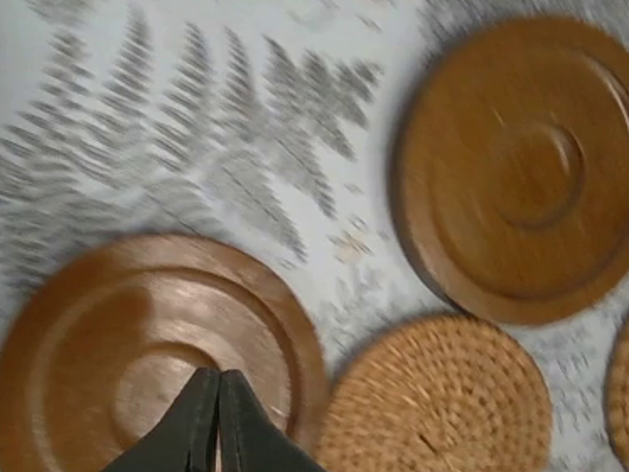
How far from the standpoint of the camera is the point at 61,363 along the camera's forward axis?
191 millimetres

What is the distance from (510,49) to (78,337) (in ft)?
0.570

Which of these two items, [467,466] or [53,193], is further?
[467,466]

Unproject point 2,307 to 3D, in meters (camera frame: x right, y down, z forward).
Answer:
(-0.096, 0.022, 0.190)

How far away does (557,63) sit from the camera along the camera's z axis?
246 mm

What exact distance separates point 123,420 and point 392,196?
117 mm

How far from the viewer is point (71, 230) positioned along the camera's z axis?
197mm

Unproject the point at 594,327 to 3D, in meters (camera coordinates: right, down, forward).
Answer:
(0.110, 0.037, 0.272)

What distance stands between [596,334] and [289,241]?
5.32 inches

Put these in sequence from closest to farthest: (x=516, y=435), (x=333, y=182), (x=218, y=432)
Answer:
(x=218, y=432), (x=333, y=182), (x=516, y=435)

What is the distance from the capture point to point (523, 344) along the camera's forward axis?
261mm

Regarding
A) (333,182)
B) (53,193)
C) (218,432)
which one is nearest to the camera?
(218,432)

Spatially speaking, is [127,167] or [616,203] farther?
[616,203]

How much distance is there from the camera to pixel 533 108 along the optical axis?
0.245 m

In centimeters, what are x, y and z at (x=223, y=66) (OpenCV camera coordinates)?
(-2.9, -5.4, 21.2)

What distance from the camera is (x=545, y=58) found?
245 mm

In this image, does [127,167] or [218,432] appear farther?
[127,167]

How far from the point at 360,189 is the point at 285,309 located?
49mm

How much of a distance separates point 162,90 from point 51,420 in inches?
4.28

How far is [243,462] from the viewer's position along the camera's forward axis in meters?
0.086

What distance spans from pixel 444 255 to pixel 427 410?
5.7 cm

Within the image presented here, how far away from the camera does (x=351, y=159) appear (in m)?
0.230

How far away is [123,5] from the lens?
7.87 inches
